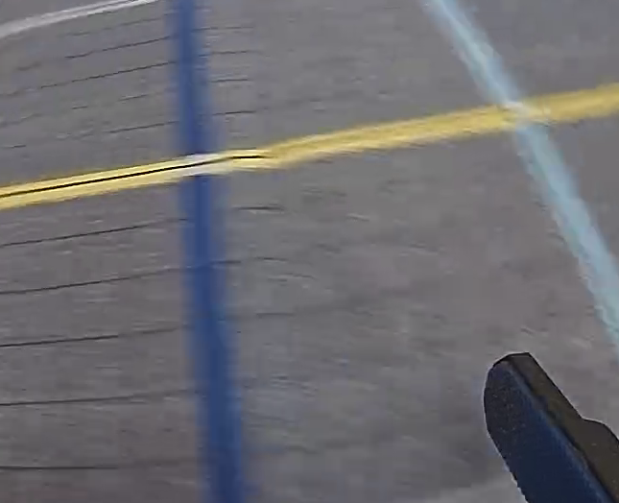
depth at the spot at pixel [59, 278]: 15 centimeters.
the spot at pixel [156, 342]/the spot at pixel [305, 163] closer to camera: The spot at pixel [156, 342].
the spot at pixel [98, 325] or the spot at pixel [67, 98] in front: The spot at pixel [98, 325].
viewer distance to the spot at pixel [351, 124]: 18 centimeters.
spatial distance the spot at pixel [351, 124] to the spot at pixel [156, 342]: 9 centimeters.
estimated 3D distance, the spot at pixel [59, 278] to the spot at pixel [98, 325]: 2 centimeters.
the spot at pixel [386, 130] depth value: 18 centimeters.
